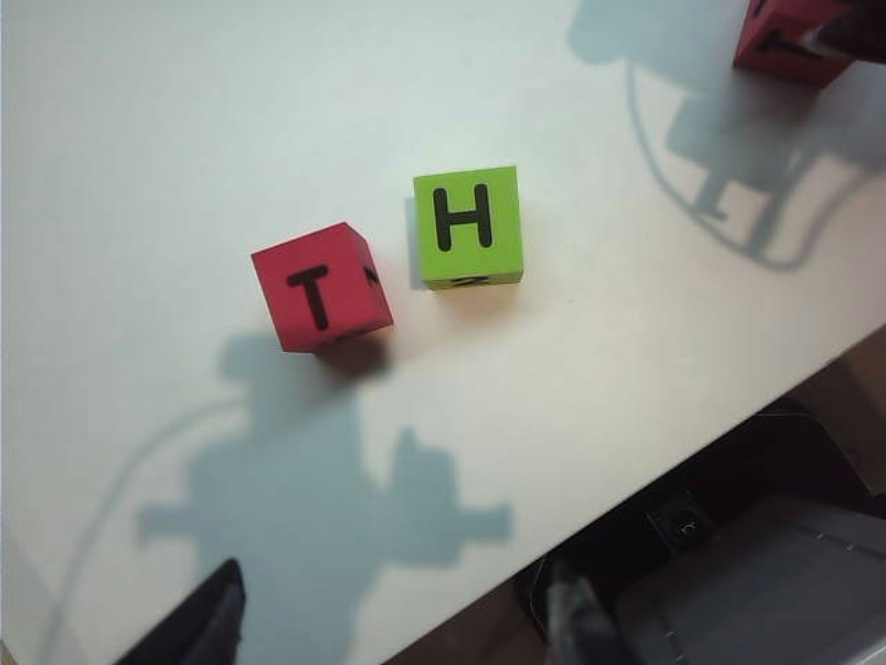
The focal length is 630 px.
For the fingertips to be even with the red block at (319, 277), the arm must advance 0.217m.
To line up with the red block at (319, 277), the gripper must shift left.
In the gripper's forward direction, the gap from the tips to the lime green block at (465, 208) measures 0.231m.
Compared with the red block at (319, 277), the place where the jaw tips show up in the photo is lower.
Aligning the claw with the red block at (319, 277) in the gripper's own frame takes 0.059m to the left and 0.046m down.
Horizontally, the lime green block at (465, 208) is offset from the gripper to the right.
